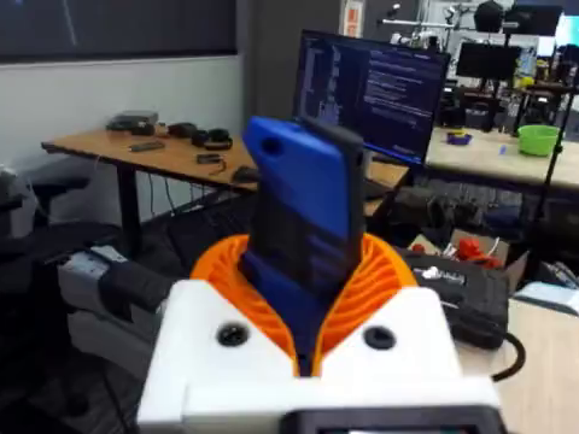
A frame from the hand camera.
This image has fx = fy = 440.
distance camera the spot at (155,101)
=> 278.2cm or so.
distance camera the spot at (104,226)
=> 188.0cm or so.
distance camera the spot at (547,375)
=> 64.2cm or so.
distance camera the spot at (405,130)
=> 145.3cm or so.
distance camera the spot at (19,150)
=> 211.5cm or so.
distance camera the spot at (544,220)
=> 235.9cm or so.
